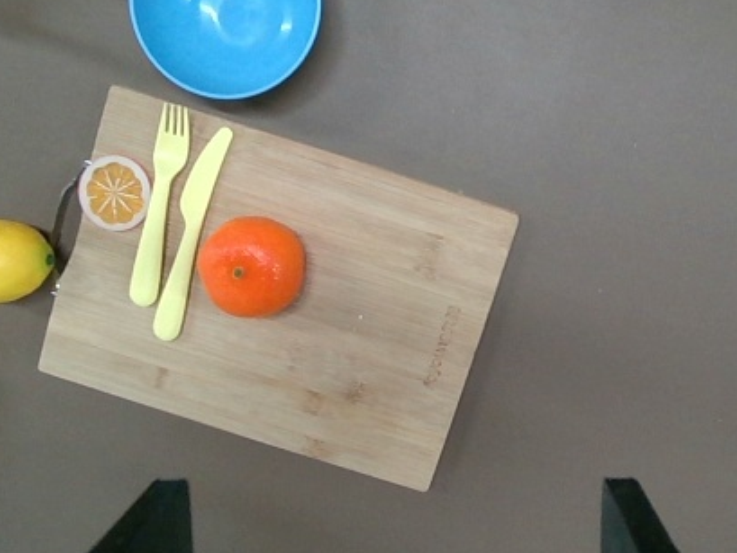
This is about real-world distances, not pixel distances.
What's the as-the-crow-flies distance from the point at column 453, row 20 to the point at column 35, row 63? around 32.9 centimetres
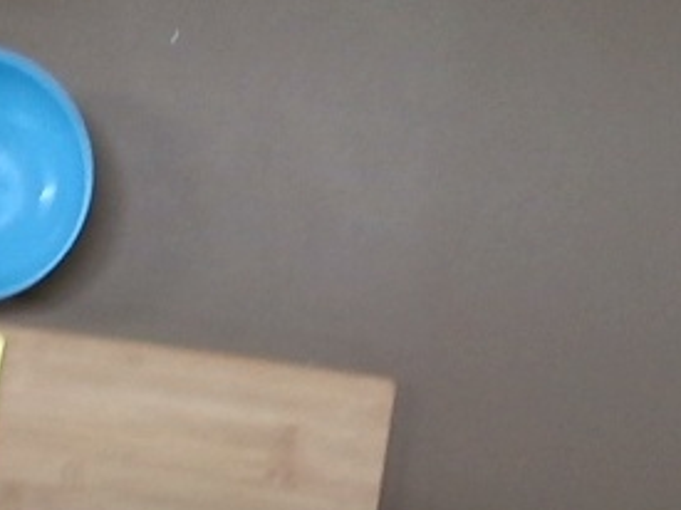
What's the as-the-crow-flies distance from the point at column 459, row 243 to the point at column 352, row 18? around 14.1 centimetres
